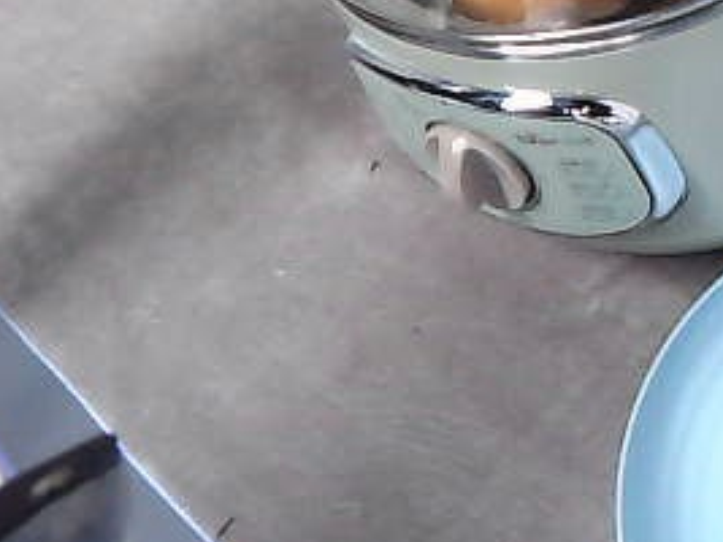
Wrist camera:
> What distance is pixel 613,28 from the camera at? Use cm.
32.7
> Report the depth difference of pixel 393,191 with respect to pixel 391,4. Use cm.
13.8
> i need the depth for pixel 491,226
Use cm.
48.5
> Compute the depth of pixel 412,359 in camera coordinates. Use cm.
47.3
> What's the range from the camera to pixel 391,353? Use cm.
47.9
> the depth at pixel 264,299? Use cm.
52.2
